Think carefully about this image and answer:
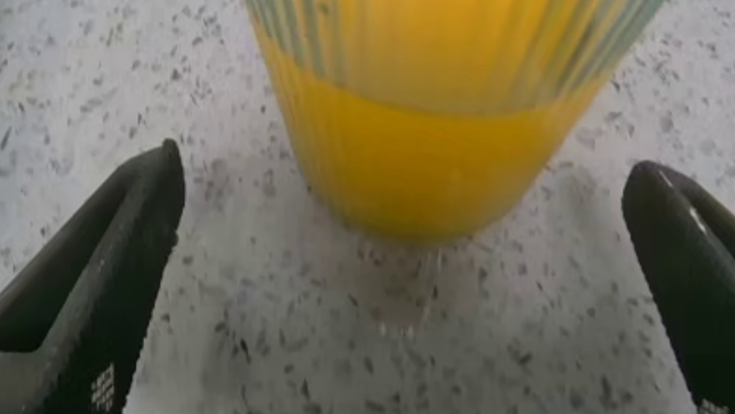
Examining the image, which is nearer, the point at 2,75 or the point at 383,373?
the point at 383,373

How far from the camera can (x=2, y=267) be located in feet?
0.509

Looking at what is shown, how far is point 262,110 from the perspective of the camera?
17.8 cm

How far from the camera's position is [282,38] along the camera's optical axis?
9.9 cm

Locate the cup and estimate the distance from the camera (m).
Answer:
(469, 27), 0.079 m

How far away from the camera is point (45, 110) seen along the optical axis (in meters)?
0.177

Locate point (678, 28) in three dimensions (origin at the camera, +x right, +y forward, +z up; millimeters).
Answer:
(99, 194, 57)

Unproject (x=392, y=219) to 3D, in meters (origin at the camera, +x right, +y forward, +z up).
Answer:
(0.006, 0.146, -0.003)

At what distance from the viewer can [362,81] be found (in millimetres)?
94

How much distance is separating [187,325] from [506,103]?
3.79 inches

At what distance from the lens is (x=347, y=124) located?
0.357 feet

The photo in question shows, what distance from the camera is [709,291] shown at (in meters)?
0.097

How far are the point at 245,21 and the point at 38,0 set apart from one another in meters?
0.070

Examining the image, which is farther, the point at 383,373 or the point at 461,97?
the point at 383,373

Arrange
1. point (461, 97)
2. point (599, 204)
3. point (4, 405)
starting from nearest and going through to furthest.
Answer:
point (4, 405)
point (461, 97)
point (599, 204)

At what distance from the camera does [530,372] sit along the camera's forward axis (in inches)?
5.74

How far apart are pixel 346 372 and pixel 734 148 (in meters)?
0.127

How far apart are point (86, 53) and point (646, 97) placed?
0.172 meters
